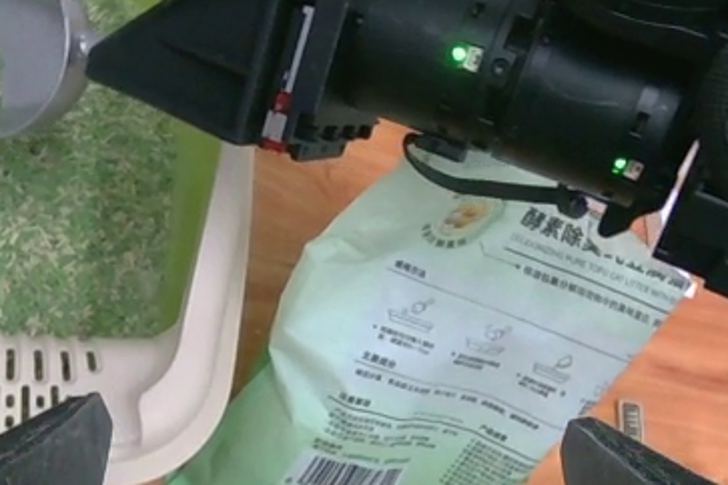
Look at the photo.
The distance from the gripper fingertips to the grey metal scoop @ 25,3 is what? Answer in cm.
Answer: about 25.8cm
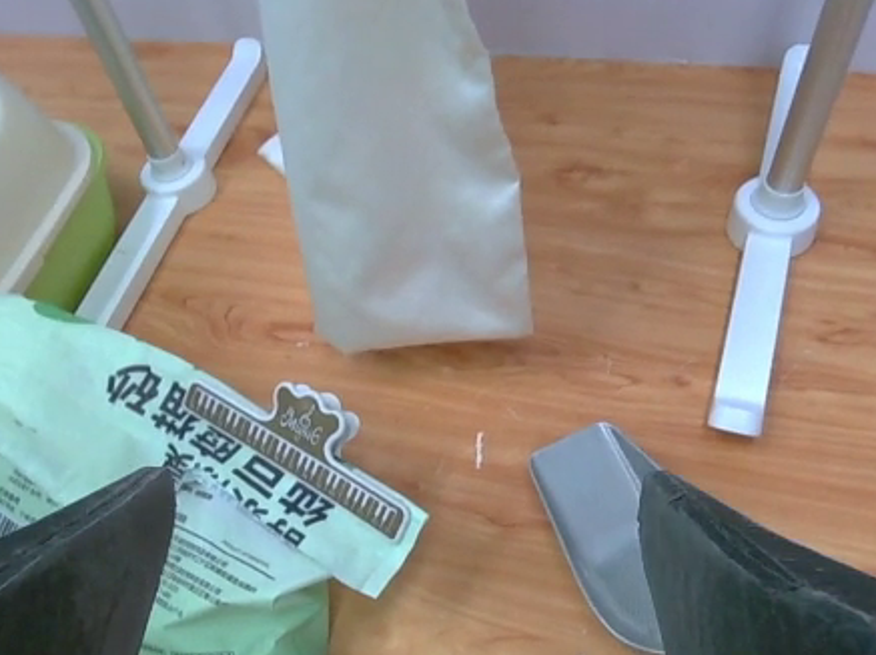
The distance from the gripper fingertips to the grey metal scoop @ 588,475 is what? Answer in cm.
Answer: about 31.2cm
